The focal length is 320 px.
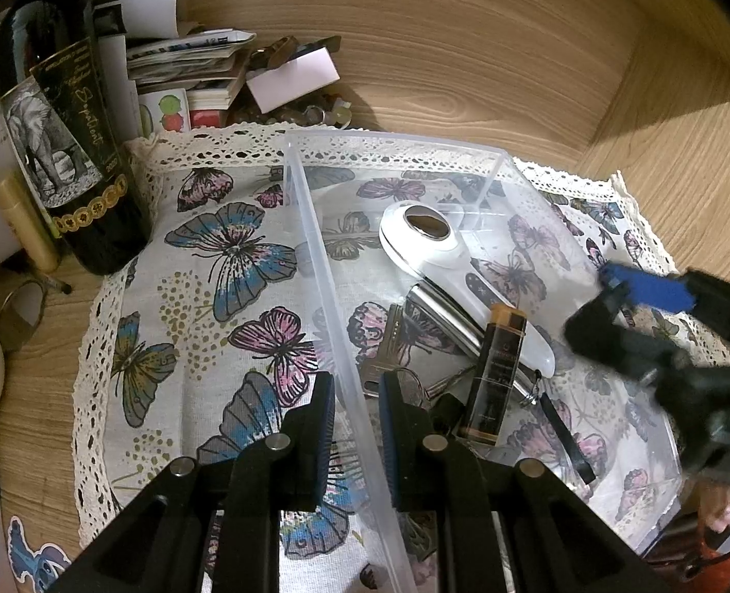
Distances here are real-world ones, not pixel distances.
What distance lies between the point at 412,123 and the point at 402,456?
1.195 ft

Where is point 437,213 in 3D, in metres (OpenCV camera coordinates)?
(0.046, -0.054, 0.196)

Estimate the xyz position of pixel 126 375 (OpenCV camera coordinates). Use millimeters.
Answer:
(-133, 44, 136)

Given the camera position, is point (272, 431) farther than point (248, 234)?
No

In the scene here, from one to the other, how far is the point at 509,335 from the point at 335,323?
105 mm

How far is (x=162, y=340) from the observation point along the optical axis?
153 millimetres

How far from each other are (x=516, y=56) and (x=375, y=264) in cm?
32.6

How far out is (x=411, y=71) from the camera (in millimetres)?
280

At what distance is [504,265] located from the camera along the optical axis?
23.8 cm

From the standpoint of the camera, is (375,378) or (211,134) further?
(211,134)

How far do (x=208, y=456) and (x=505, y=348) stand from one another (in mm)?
161

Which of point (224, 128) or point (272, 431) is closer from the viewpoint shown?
point (272, 431)

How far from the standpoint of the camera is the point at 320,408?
9.2cm

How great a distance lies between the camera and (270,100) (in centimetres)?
21.3

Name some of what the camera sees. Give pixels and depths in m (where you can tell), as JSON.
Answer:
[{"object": "dark wine bottle", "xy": [66, 139]}, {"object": "yellow tube", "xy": [25, 227]}, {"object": "clear plastic bin", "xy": [391, 142]}, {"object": "silver metal cylinder", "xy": [442, 309], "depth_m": 0.181}, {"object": "black strap", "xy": [566, 433], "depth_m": 0.160}, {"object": "butterfly cloth", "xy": [216, 299], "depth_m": 0.172}]

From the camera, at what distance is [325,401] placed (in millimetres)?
96

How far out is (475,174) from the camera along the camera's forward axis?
0.215 meters

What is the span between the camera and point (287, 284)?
187 mm
